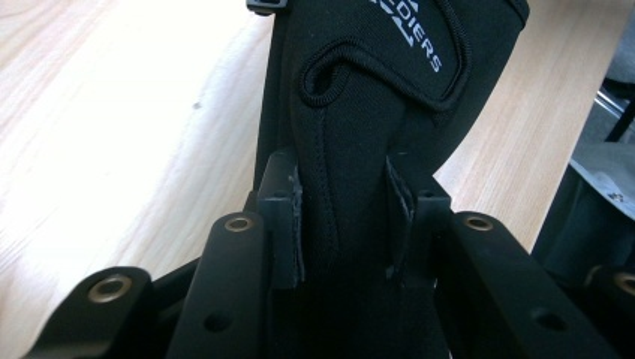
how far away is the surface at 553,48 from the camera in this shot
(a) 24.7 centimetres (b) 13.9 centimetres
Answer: a
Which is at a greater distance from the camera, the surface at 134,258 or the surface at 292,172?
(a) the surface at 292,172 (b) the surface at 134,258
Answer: b
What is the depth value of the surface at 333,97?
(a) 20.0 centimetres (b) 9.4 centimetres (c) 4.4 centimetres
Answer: b
